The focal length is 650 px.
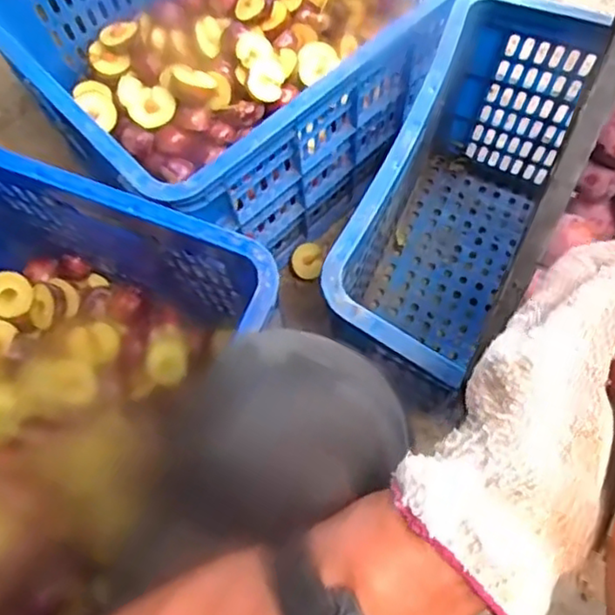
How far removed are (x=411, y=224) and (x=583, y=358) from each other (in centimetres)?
63.9

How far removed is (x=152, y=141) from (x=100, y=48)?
14.4cm

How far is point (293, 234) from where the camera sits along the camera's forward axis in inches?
32.42

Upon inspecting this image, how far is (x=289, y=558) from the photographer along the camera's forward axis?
267 mm

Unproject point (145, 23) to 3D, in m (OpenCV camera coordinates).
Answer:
(-0.208, -0.368, 0.825)

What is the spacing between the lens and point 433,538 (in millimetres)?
251

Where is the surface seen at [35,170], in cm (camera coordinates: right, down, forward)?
(-22.6, -11.8, 56.3)

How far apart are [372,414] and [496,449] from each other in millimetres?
74

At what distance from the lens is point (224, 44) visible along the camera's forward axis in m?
0.819

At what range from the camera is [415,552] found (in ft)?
0.841

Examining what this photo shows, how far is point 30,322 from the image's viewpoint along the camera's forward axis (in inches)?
31.29

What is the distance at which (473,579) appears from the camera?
9.89 inches

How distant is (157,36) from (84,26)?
0.086 m

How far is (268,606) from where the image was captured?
0.264m

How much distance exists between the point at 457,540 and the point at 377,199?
34.6 cm

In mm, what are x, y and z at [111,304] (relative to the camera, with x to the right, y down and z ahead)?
(-227, -8, 801)

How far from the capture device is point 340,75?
584 mm
